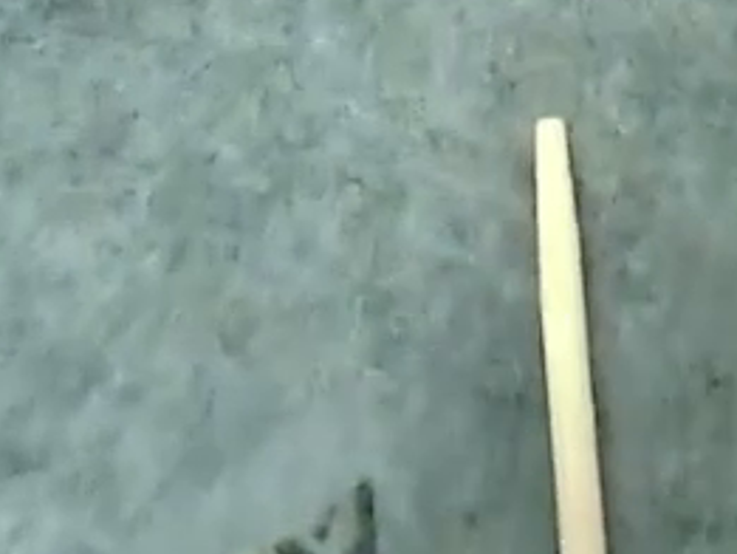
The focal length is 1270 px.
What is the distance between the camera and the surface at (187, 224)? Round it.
Approx. 0.18 m.
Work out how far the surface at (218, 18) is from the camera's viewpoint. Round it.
Approx. 0.19 m.
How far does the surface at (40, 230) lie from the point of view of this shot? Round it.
Approx. 0.18 m.
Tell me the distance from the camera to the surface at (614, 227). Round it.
Approx. 0.18 m.
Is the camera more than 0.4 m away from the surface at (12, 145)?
Nope.
